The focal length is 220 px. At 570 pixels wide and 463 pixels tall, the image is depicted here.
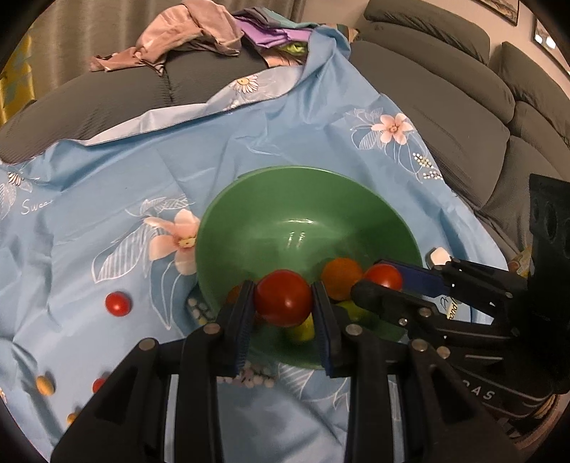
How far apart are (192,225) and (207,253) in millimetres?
97

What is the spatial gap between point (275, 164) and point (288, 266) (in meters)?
0.204

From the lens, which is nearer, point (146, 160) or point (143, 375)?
point (143, 375)

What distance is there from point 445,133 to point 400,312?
0.643 meters

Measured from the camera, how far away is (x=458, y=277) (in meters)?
0.111

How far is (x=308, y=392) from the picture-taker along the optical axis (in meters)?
0.160

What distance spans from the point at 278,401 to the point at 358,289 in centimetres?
10.8

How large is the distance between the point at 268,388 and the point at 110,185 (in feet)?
1.248

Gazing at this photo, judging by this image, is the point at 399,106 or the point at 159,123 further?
the point at 399,106

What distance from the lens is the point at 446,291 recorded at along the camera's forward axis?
0.114m

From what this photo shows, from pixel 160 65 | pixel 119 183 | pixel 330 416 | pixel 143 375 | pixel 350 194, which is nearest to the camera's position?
pixel 143 375

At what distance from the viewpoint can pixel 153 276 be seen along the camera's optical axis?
18.7 cm

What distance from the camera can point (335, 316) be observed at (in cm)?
8.8

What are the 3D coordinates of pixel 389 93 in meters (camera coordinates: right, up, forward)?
(0.313, 0.414, 0.504)

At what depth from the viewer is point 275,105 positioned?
450 millimetres

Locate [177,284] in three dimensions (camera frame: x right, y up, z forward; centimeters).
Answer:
(-9.7, -4.8, 17.8)

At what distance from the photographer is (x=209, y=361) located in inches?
2.37

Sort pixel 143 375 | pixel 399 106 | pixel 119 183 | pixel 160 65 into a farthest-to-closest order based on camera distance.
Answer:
pixel 399 106 → pixel 160 65 → pixel 119 183 → pixel 143 375

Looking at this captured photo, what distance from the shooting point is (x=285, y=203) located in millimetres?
258

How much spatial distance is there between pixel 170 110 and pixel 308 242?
0.388 meters

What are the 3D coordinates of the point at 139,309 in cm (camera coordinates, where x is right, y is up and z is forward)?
(-15.4, -8.2, 18.3)

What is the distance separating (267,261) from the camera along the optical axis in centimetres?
24.0

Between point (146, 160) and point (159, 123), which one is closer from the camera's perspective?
point (146, 160)
